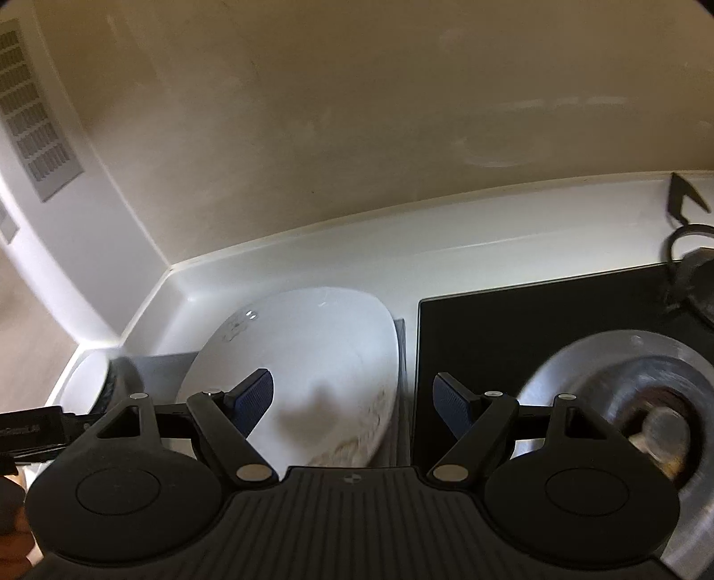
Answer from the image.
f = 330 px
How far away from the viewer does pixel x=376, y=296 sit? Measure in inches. 12.8 in, roughly.
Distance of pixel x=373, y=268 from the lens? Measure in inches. Depth: 14.1 in.
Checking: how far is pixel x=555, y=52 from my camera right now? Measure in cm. Around 19.1 cm.
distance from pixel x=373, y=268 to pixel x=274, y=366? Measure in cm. roughly 14.9 cm
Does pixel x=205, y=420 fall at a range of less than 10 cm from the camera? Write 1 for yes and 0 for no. 1
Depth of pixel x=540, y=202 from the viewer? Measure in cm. Somewhere near 28.5 cm.
